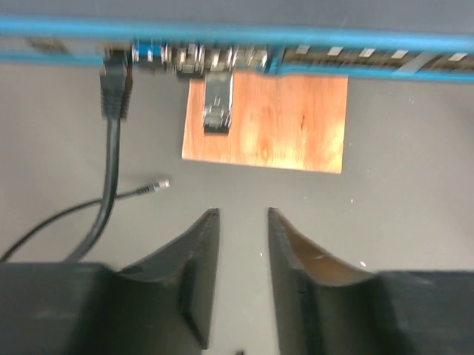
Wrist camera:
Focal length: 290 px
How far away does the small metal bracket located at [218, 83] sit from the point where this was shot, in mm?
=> It's roughly 138 millimetres from the lens.
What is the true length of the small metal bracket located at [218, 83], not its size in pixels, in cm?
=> Somewhere around 2.8 centimetres.
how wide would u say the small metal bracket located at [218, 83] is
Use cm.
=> Best guess: 1.3 centimetres.
